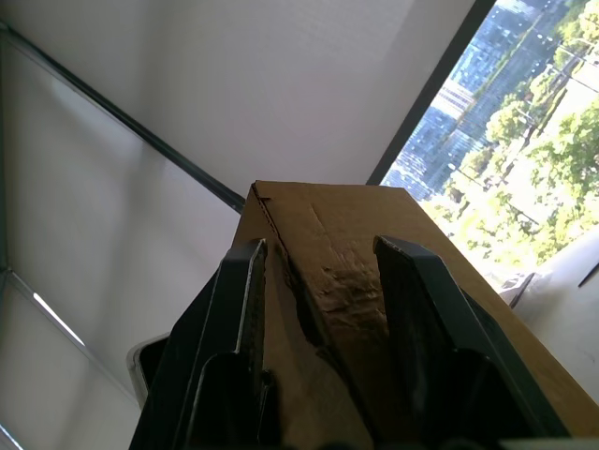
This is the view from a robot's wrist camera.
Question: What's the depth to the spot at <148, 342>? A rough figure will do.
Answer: The depth is 7 in.

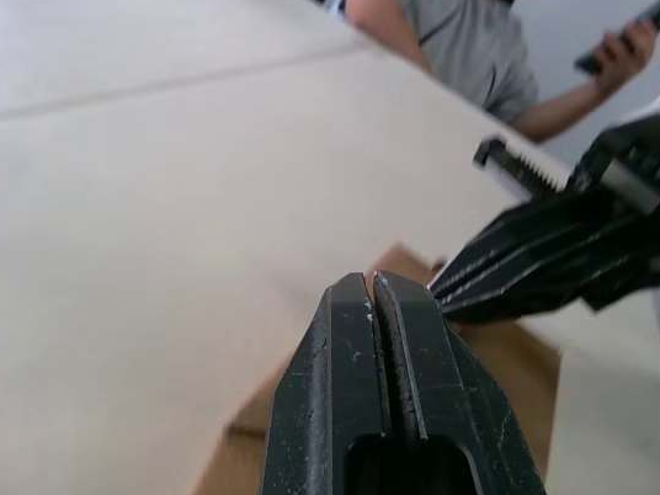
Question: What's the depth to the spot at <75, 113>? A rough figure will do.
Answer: The depth is 10 in.

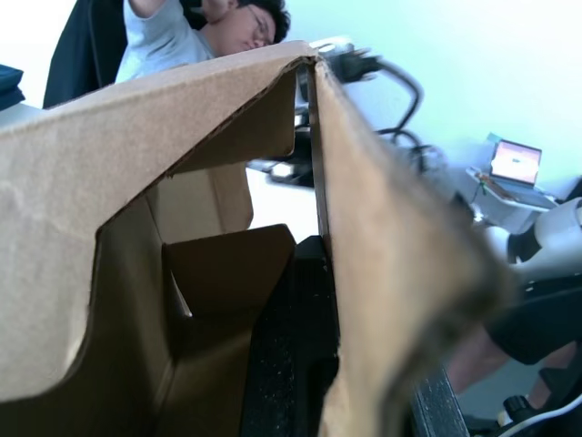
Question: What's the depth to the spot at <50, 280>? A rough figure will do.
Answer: The depth is 3 in.

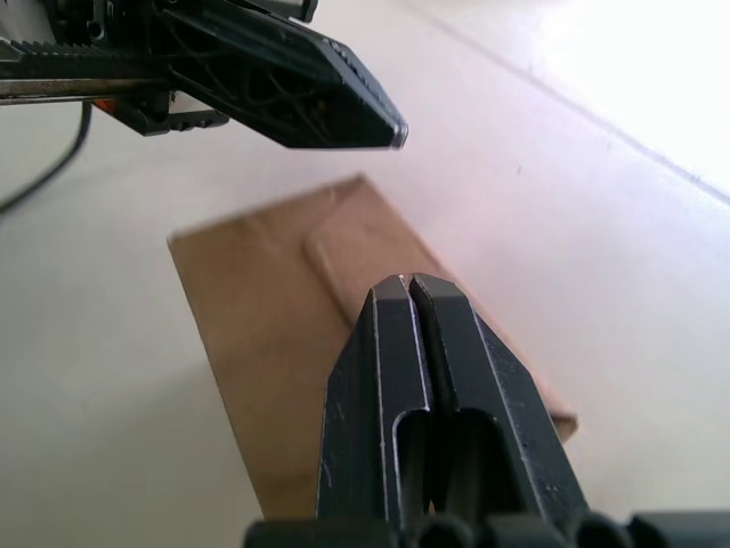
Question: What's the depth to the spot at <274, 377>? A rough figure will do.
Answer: The depth is 4 in.

